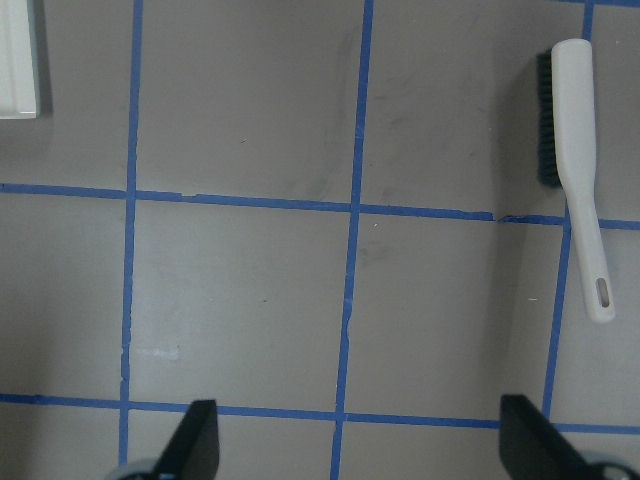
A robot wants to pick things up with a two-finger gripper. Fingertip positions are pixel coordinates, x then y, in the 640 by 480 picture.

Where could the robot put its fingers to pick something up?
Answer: [[534, 202], [607, 159]]

